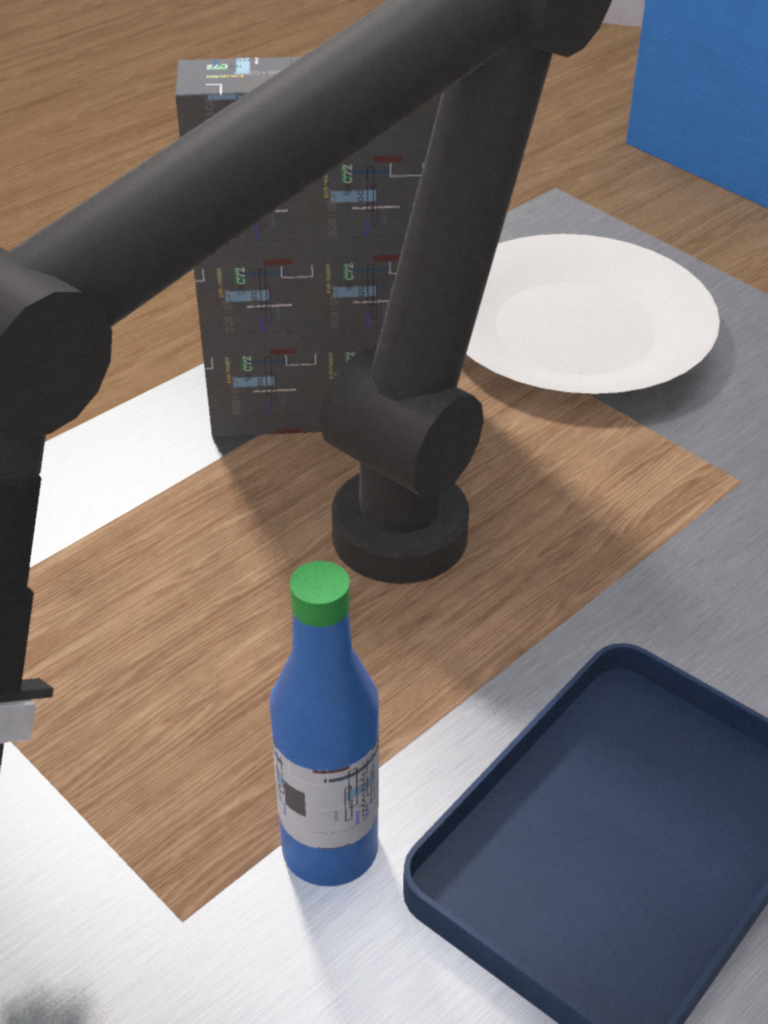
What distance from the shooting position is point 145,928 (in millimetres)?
792

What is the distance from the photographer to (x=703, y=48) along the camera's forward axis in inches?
115.05

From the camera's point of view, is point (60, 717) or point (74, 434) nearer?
point (60, 717)

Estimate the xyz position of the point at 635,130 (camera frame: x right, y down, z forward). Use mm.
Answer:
(590, -895, 3170)

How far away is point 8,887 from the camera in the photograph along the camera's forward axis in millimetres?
811

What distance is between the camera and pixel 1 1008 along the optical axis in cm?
75.5

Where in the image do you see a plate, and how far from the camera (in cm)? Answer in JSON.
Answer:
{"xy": [590, 315], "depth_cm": 124.9}

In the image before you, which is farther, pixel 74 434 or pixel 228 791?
pixel 74 434

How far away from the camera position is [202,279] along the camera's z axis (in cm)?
101.8

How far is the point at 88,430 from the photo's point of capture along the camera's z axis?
1.13 metres

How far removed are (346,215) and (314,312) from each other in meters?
0.09

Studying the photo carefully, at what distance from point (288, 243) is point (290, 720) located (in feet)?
1.38

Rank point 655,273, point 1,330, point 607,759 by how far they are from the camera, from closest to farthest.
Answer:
point 1,330, point 607,759, point 655,273

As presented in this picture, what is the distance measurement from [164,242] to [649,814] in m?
0.46

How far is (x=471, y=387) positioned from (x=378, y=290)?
0.17 m

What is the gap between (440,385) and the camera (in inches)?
36.11

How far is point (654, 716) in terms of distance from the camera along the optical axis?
35.65 inches

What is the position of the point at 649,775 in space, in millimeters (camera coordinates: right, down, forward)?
(171, 170, 870)
